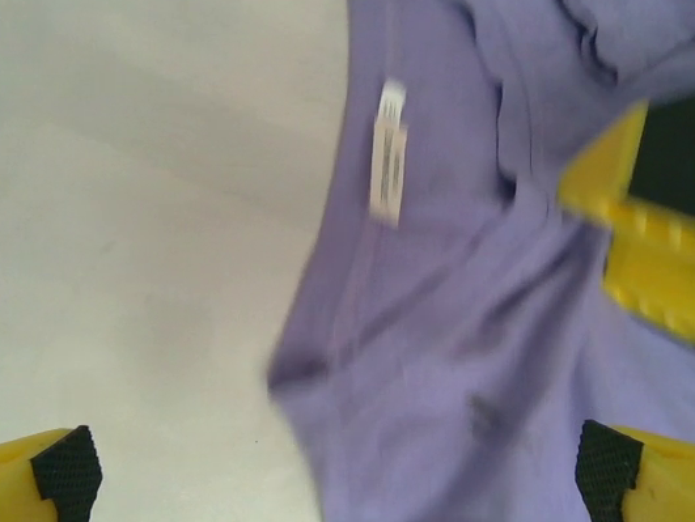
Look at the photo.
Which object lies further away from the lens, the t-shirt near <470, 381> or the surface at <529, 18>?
surface at <529, 18>
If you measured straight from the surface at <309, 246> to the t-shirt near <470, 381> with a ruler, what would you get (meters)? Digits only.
0.084
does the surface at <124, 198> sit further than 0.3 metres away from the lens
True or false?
False
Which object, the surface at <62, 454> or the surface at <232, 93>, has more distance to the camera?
surface at <232, 93>
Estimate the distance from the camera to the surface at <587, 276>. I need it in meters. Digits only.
0.233
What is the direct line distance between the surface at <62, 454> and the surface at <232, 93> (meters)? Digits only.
0.145
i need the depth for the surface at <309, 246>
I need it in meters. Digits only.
0.193
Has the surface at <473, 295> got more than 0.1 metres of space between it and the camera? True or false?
True
